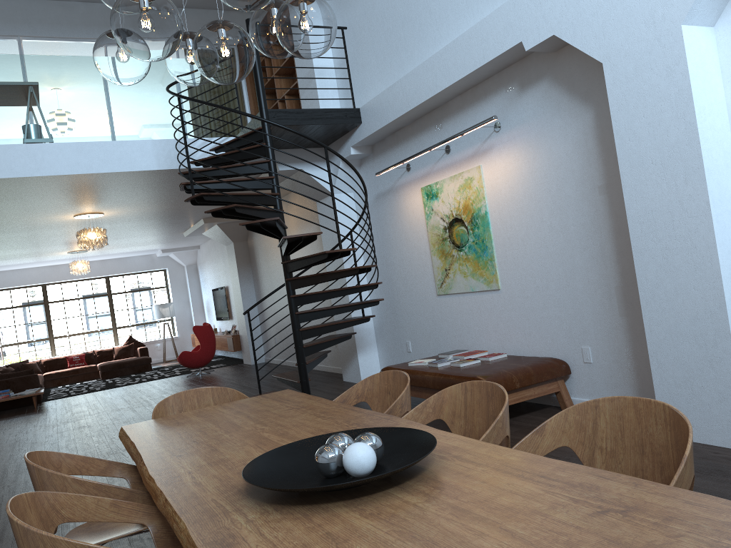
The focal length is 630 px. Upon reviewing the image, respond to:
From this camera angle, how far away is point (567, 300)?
526 cm

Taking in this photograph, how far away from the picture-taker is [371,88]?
304 inches

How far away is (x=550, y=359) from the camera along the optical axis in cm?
533

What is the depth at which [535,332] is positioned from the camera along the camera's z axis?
18.6 ft

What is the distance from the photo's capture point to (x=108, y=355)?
1592 centimetres

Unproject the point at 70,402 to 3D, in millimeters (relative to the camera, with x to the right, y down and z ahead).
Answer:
(-5234, 2285, 11225)

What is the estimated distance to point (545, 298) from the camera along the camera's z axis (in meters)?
5.49

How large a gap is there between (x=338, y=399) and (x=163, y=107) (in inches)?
211

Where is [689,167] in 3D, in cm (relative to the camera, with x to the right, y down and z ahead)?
(195, -64, 381)

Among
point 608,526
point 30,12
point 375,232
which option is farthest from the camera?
point 30,12

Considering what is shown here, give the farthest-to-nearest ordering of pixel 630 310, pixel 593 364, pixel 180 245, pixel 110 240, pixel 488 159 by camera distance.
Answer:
pixel 180 245
pixel 110 240
pixel 488 159
pixel 593 364
pixel 630 310

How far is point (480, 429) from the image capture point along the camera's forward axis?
2679 mm

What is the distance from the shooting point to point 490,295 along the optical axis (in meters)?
6.16

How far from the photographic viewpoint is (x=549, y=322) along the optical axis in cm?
549

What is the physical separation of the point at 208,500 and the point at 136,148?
6.24 m

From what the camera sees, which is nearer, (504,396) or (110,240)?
(504,396)

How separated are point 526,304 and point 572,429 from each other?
366cm

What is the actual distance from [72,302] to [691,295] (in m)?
16.3

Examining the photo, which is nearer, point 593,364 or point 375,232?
point 593,364

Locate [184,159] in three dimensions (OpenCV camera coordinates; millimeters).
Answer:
(-2008, -1271, 7023)

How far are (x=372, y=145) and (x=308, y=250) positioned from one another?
286 cm

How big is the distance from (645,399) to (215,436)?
176 centimetres

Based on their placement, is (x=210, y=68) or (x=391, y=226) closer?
(x=210, y=68)
